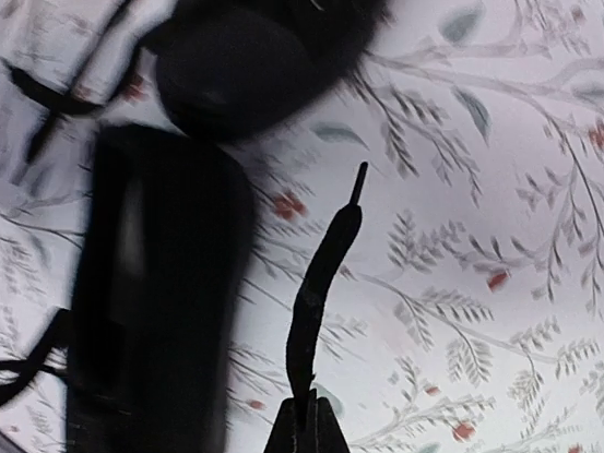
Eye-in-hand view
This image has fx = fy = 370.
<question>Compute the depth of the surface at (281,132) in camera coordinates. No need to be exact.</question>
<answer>about 0.17 m</answer>
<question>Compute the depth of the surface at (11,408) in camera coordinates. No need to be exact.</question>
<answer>about 0.20 m</answer>
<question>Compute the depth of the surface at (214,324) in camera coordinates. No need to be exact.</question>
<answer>about 0.14 m</answer>
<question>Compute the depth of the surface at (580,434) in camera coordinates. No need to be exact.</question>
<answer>about 0.15 m</answer>
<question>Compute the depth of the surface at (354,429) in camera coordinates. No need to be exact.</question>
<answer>about 0.17 m</answer>
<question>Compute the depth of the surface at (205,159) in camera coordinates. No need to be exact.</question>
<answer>about 0.13 m</answer>
